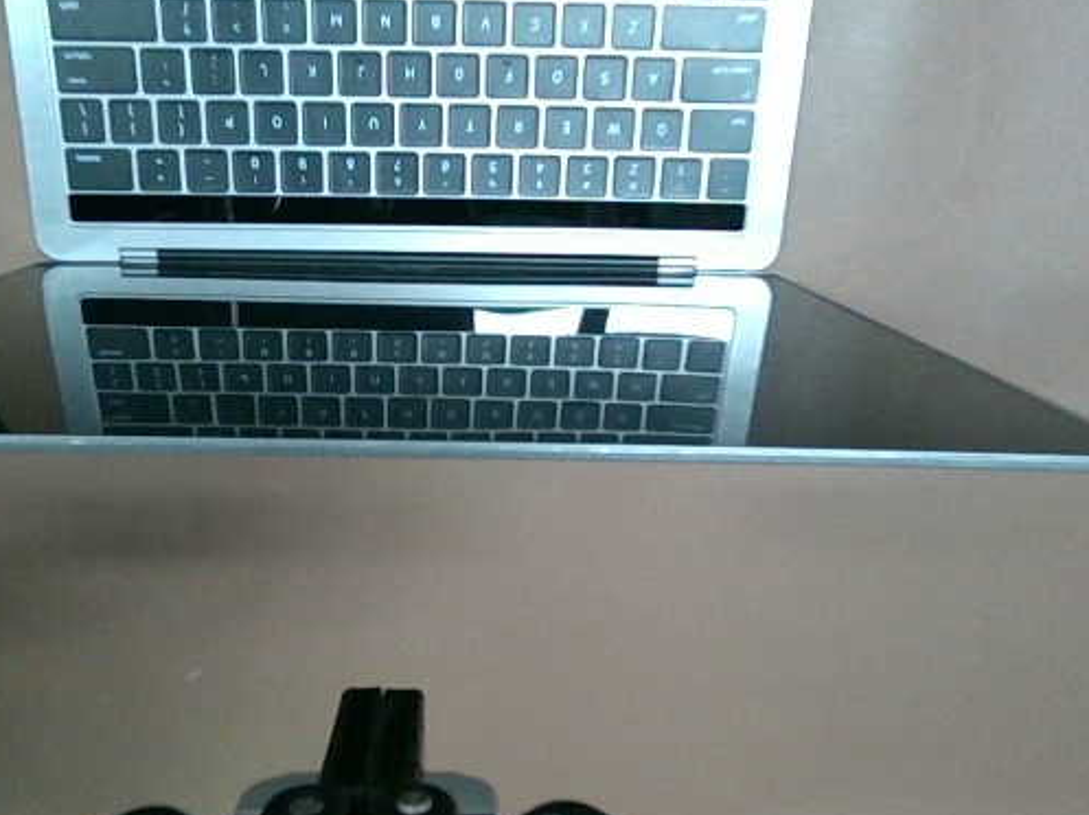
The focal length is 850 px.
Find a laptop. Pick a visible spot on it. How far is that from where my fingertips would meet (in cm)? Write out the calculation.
Where the fingertips would meet: at (383, 740), depth ~ 16.4 cm
Laptop: at (397, 158), depth ~ 33.5 cm
Forward = object depth - fingertip depth = 33.5 - 16.4 = 17.1 cm
Right of the fingertips ~ -0.5 cm
Down from the fingertips ~ -16.5 cm
Total distance = sqrt(forward**2 + right**2 + down**2) = sqrt(17.1**2 + (-0.5)**2 + (-16.5)**2) = 23.8 cm
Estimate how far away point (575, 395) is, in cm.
22.3
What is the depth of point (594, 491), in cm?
38.5
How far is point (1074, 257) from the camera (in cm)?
35.3
